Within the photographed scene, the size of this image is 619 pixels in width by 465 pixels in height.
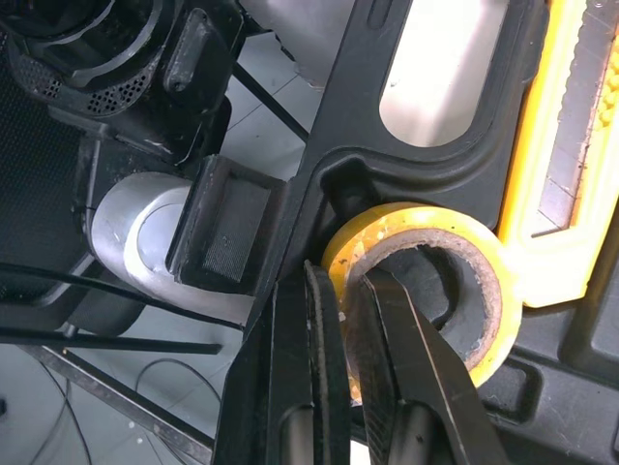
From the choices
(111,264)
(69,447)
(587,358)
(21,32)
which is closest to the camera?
(587,358)

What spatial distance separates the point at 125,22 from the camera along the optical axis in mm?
224

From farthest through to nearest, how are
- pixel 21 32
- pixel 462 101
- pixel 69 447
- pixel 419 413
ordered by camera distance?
1. pixel 69 447
2. pixel 21 32
3. pixel 462 101
4. pixel 419 413

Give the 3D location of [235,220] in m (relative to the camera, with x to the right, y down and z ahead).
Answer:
(-0.020, -0.003, 0.103)

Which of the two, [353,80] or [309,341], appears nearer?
[309,341]

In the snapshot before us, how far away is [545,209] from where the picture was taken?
10.0 cm

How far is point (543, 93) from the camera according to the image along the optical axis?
10.1 centimetres

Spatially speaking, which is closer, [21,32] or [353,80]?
[353,80]

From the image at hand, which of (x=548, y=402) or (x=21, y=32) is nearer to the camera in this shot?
(x=548, y=402)

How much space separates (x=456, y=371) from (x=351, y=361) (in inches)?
1.20

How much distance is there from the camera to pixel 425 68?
0.127 meters

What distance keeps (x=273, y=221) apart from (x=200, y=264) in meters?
0.023

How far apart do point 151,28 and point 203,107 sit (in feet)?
0.208

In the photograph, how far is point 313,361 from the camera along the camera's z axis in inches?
2.53

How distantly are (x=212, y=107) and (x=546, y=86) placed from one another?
24.0 cm

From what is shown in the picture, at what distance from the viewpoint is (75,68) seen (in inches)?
9.35

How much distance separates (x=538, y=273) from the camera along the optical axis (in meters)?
0.098

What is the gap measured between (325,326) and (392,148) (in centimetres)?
5.8

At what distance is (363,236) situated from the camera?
91 millimetres

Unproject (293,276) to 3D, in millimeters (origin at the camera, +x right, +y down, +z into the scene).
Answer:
(-3, 11, 91)

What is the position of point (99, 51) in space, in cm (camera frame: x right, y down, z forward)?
(-12.5, -10.8, 22.8)

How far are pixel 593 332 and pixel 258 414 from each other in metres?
0.088

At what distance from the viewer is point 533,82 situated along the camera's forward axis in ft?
0.343
